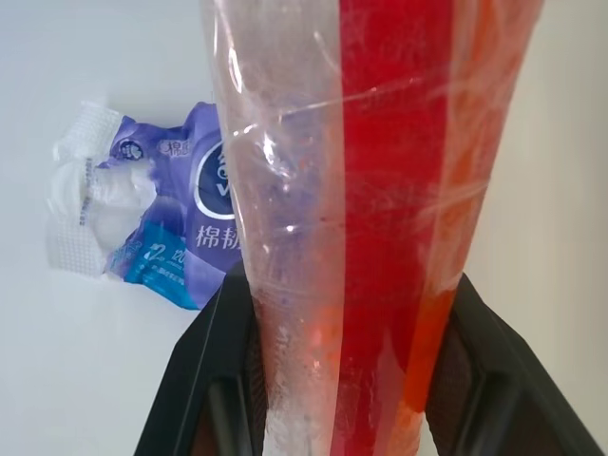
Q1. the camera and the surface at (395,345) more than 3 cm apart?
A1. yes

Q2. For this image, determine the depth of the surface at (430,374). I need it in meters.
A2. Roughly 0.070 m from the viewpoint.

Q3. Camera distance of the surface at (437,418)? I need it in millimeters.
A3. It's 69 mm away.

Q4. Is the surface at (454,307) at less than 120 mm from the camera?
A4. yes

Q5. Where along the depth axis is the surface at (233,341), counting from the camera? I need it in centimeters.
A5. Depth: 6.2 cm.

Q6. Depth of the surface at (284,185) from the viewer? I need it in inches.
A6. Depth: 2.4 in.

